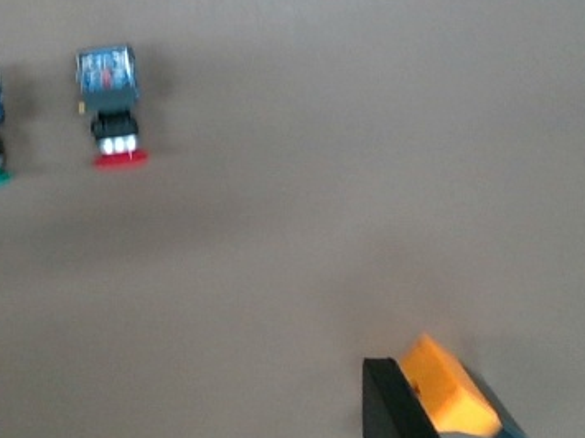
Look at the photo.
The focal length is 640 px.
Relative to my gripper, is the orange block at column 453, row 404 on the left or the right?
For the orange block at column 453, row 404, it's right.
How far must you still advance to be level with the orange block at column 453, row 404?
222 mm.
